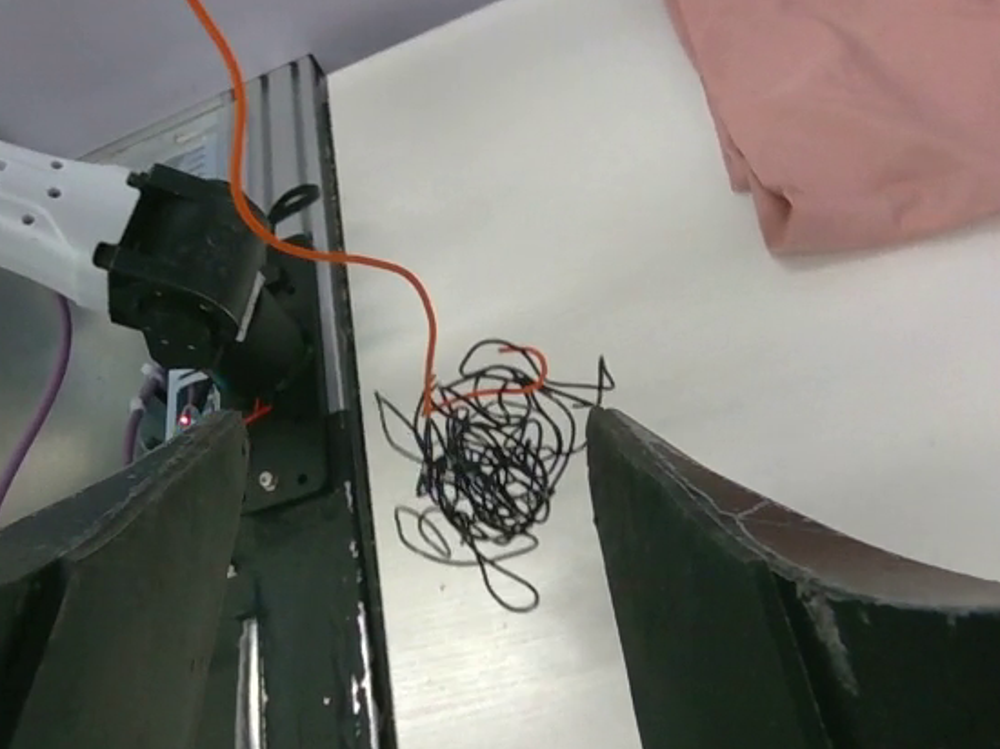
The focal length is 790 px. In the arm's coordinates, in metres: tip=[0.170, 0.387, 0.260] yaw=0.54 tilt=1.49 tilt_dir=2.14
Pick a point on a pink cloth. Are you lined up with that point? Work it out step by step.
Pink cloth: at (940, 39)
Spot straight below the gripper: (616, 672)
Error right in the image: about 0.229 m
Error up in the image: about 0.312 m
Image right, in the arm's axes = (cos(yaw), sin(yaw)) = (cos(0.54), sin(0.54)) = (0.858, 0.514)
Image up, in the arm's axes = (-sin(yaw), cos(yaw)) = (-0.514, 0.858)
Move = error right * image right + error up * image up = 0.229 * (0.858, 0.514) + 0.312 * (-0.514, 0.858) = (0.036, 0.385) m
Goal = tip + move = (0.170, 0.387) + (0.036, 0.385) = (0.206, 0.772) m
Distance to move = sqrt(0.036^2 + 0.385^2) = 0.387 m
Lined up (within 0.02 m)? 0.387 >= 0.02, so no
